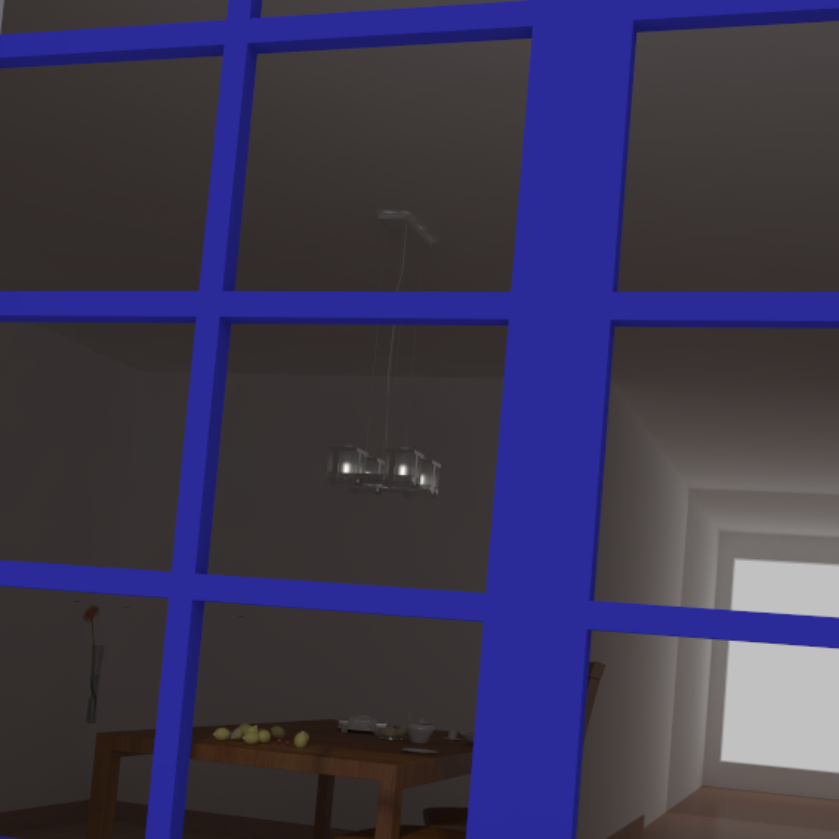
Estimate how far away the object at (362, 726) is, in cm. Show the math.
Opposite edges: (337, 724), (393, 732)
True span ~ 20.3 cm
Span in the image = sqrt((393 - 337)**2 + (732 - 724)**2) = 57 px
Focal length ~ 1310 px
Distance = focal length * true span / span in the image = 1310 * 20.3 / 57 = 466.5 cm
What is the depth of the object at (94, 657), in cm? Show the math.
Opposite edges: (93, 605), (95, 722)
True span ~ 36.5 cm
Span in the image = sqrt((95 - 93)**2 + (722 - 605)**2) = 117 px
Distance = focal length * true span / span in the image = 1310 * 36.5 / 117 = 408.7 cm
